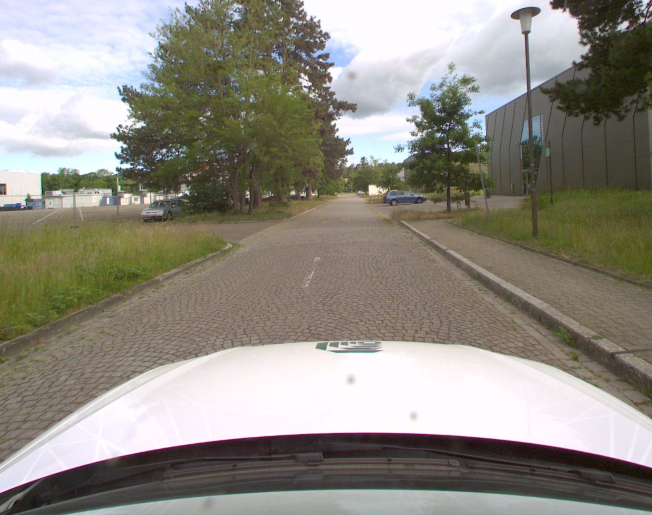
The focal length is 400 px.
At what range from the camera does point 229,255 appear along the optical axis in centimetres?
1153

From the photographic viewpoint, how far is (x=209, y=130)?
2289cm

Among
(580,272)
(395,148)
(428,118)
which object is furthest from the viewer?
(395,148)

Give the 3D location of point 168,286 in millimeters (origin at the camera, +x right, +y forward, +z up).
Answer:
(-2940, 7889, -503)

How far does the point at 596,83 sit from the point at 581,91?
41 centimetres

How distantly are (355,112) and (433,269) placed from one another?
3068 cm

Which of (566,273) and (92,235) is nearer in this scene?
(566,273)

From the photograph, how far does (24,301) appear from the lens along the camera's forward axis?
19.3 feet

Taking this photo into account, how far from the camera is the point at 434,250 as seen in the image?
10.6 meters

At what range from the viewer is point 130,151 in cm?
2906

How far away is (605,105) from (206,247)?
41.8 feet

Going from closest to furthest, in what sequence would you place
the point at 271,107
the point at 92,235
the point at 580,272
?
the point at 580,272 < the point at 92,235 < the point at 271,107

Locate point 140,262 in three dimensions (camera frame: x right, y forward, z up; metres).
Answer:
(-3.83, 8.63, -0.07)

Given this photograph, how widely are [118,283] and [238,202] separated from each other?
19549 mm

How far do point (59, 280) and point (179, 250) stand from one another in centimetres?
383

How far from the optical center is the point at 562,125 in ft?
99.3

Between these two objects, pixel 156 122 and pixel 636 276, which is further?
pixel 156 122

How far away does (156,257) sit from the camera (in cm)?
911

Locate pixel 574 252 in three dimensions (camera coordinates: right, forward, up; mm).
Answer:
(4643, 7414, 102)

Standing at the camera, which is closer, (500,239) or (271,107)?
(500,239)

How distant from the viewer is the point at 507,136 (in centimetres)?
4128

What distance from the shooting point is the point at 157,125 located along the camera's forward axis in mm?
26392

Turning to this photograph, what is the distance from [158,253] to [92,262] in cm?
215
